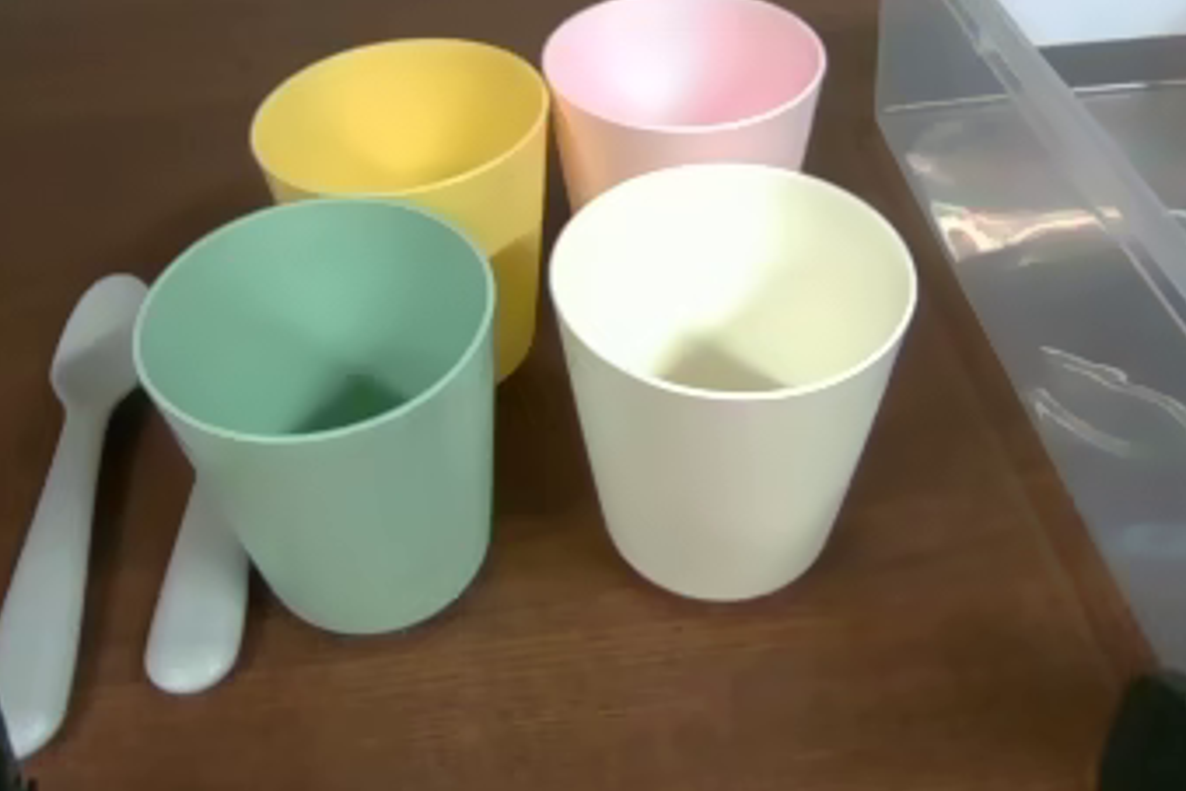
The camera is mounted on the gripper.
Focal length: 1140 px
The cup located at x=316, y=316: how wide? Give it in centimeters.
6.6
From the image, estimate how long the cup located at x=316, y=316 really is. Give it in centimeters.
9.8
